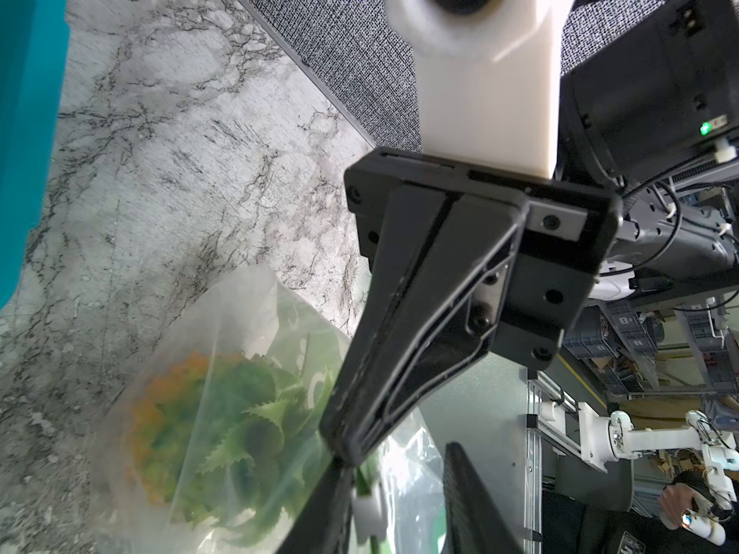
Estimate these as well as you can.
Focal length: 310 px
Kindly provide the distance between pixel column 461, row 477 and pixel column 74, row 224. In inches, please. 14.0 inches.
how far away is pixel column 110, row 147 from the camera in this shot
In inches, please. 12.4 inches.
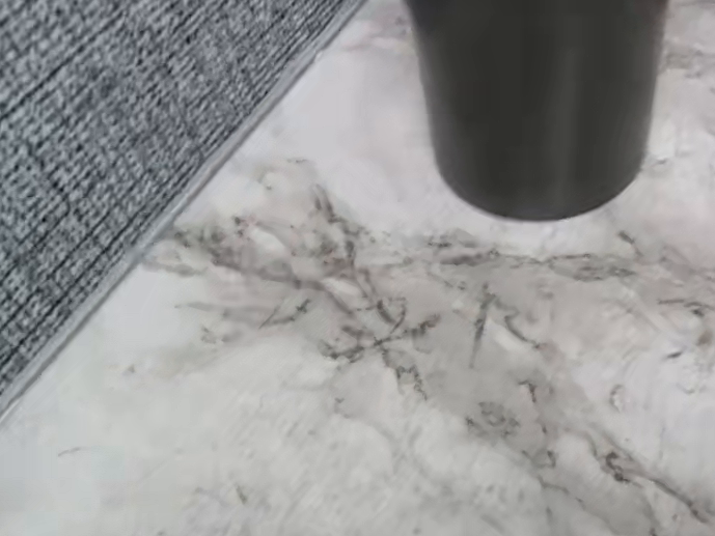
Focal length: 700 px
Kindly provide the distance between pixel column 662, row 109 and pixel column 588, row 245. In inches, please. 2.7 inches.
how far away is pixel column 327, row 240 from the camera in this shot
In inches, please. 9.7 inches.
